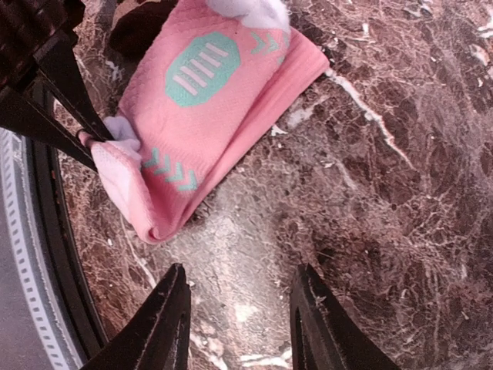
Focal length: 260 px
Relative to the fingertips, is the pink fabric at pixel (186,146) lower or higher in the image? higher
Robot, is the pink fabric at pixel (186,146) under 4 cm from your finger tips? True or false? false
